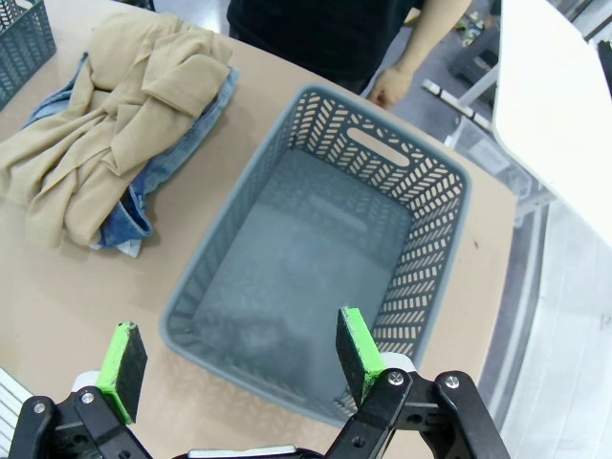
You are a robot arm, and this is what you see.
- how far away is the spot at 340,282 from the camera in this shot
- The range from the camera to the spot at 340,282 is 42.5 cm.
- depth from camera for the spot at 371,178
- The distance from the camera to the spot at 371,178 is 45.3 cm.
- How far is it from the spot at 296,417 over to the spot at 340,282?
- The spot at 340,282 lies at a distance from the spot at 296,417 of about 17.4 cm.
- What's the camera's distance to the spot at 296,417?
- In camera coordinates, the spot at 296,417 has a depth of 37.3 cm.
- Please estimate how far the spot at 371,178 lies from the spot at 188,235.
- The direct distance between the spot at 371,178 and the spot at 188,235 works out to 24.6 cm.
